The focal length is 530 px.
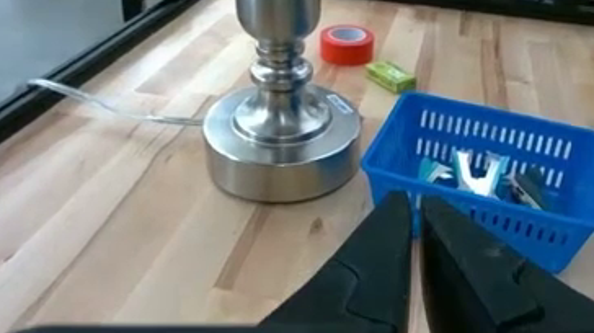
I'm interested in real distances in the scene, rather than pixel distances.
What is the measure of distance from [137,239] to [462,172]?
0.773 feet

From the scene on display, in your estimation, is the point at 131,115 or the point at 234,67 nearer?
the point at 131,115

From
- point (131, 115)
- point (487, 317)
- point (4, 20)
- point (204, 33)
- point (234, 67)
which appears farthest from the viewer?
point (4, 20)

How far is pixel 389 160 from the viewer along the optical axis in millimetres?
383

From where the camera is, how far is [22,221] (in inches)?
15.49

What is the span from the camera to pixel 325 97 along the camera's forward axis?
439mm

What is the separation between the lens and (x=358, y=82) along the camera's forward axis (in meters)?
0.56

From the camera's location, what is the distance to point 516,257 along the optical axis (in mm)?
74

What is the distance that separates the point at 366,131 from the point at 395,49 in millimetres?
187

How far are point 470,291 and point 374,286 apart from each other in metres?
0.01

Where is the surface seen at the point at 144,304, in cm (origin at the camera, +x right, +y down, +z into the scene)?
(-8.8, 8.0, 33.3)

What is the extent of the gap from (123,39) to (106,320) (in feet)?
1.20

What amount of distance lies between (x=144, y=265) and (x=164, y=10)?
0.41 m

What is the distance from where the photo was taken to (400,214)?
3.67 inches

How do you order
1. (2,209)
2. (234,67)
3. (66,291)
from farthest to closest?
(234,67)
(2,209)
(66,291)

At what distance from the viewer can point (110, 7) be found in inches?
108.47

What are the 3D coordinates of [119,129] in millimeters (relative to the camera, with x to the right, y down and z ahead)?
(-151, -33, 479)

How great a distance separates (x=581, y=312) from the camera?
2.26 inches

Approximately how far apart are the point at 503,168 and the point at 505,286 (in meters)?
0.35

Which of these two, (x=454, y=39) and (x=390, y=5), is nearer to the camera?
(x=454, y=39)

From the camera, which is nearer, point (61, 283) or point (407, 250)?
point (407, 250)

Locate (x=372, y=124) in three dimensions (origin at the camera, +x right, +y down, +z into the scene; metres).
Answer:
(0.072, -0.039, 0.490)

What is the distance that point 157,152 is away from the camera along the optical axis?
45.1 centimetres
